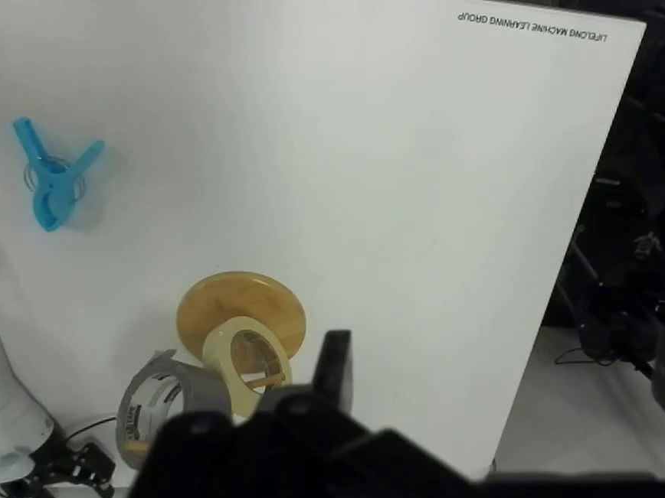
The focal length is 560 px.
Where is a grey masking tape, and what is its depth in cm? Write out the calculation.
Pixel: (201, 395)
Edges: (116, 428), (215, 371)
Size in pixels = sqrt((215 - 116)**2 + (428 - 371)**2) = 114 px
Actual size ~ 10.5 cm
Depth = focal length * actual size / size in pixels = 560 * 10.5 / 114 = 51.6 cm
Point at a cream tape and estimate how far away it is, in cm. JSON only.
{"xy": [242, 341], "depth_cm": 64.1}
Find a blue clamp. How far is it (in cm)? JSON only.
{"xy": [58, 174], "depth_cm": 58.6}
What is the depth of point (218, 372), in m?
0.571
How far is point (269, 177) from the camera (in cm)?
63.0
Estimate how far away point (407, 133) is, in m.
0.615
